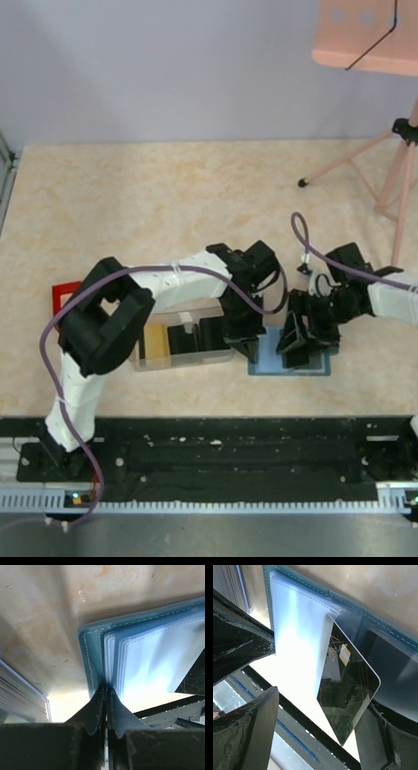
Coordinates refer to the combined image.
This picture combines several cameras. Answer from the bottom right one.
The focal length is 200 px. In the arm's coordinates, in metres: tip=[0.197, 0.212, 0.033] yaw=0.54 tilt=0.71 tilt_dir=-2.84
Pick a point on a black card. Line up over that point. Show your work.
Black card: pixel (349, 688)
Spot straight below the gripper: (321, 683)
Gap right in the image ≈ 0.028 m
Gap up in the image ≈ 0.022 m (measured parallel to the ground, though from here the point appears below the landing spot)
Image right, in the arm's axes = (cos(yaw), sin(yaw)) = (cos(0.54), sin(0.54)) = (0.858, 0.514)
Image up, in the arm's axes = (-sin(yaw), cos(yaw)) = (-0.514, 0.858)
Move = gap right × image right + gap up × image up = 0.028 × (0.858, 0.514) + 0.022 × (-0.514, 0.858) = (0.013, 0.033) m
Goal = tip + move = (0.197, 0.212) + (0.013, 0.033) = (0.210, 0.245) m
Distance to move = √(0.013² + 0.033²) = 0.035 m
Lined up already (within 0.02 m)? 0.035 ≥ 0.02, so no
